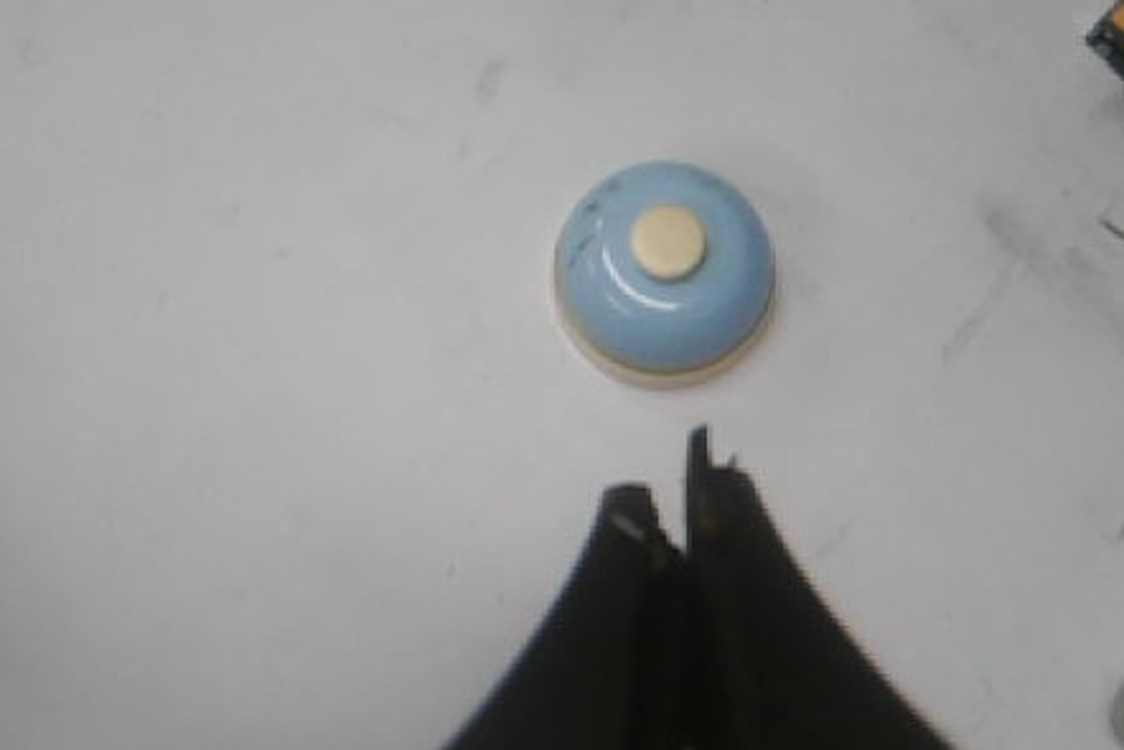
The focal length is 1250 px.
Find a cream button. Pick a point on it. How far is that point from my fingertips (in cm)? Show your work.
Where the fingertips would meet: at (690, 578), depth ~ 11.7 cm
Cream button: at (670, 237), depth ~ 31.6 cm
Forward = object depth - fingertip depth = 31.6 - 11.7 = 19.9 cm
Right of the fingertips ~ 0.0 cm
Down from the fingertips ~ -3.1 cm
Straight-line distance = sqrt(forward**2 + right**2 + down**2) = sqrt(19.9**2 + 0.0**2 + (-3.1)**2) = 20.1 cm
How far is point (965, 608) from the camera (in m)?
0.335
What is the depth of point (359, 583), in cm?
33.0
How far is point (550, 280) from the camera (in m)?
0.356
